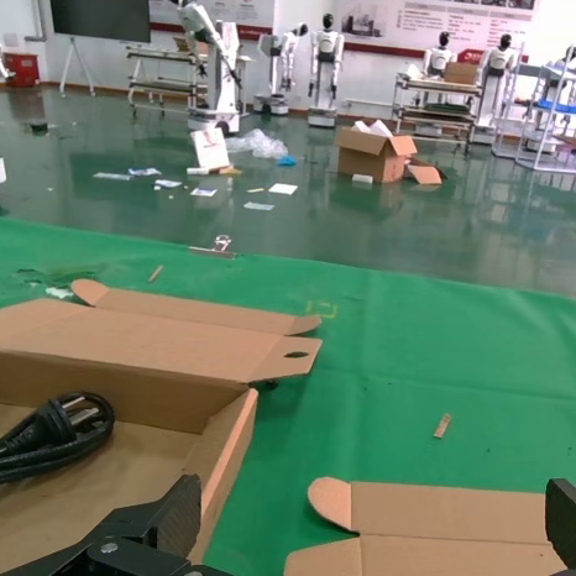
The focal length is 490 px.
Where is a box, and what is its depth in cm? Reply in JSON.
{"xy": [376, 156], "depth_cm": 400.3}
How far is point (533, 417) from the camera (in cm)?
46.5
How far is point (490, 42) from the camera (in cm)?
516.4
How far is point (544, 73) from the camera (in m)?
4.79
